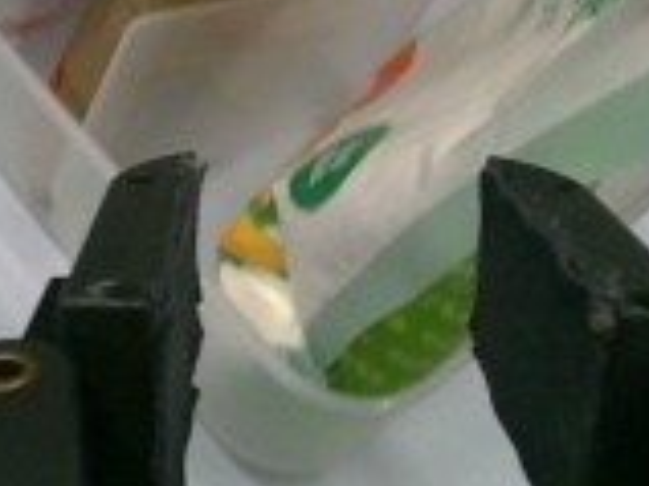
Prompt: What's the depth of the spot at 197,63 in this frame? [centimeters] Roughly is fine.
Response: 20 centimeters.

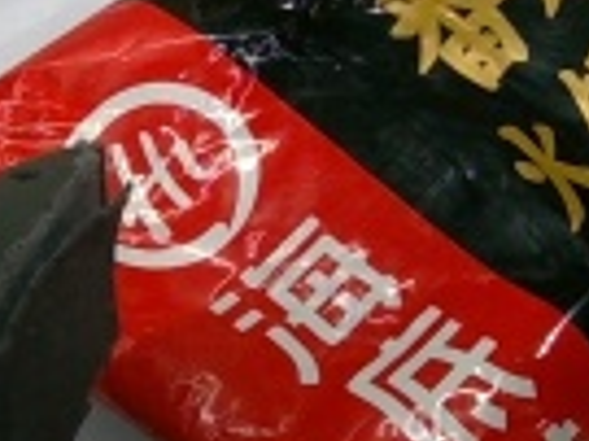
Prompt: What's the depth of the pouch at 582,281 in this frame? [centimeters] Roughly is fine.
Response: 12 centimeters.

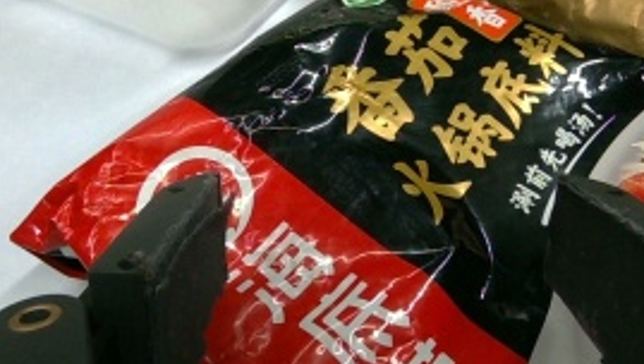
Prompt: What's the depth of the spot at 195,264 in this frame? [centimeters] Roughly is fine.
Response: 7 centimeters.

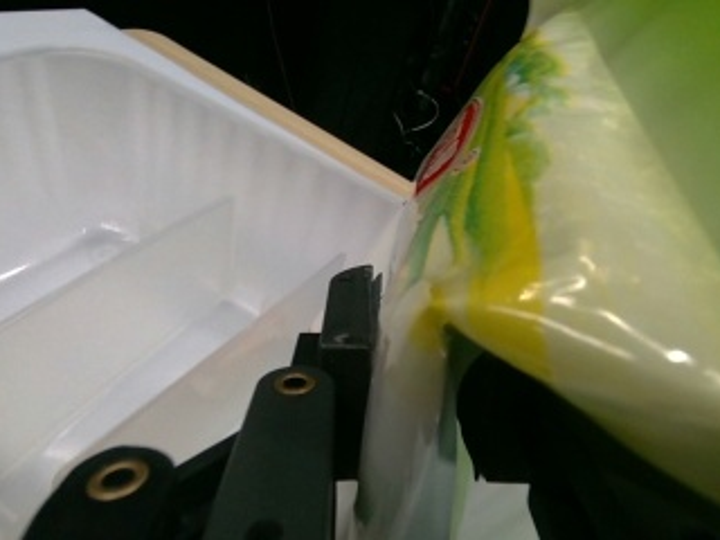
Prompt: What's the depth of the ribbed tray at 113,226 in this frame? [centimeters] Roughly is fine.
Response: 25 centimeters.

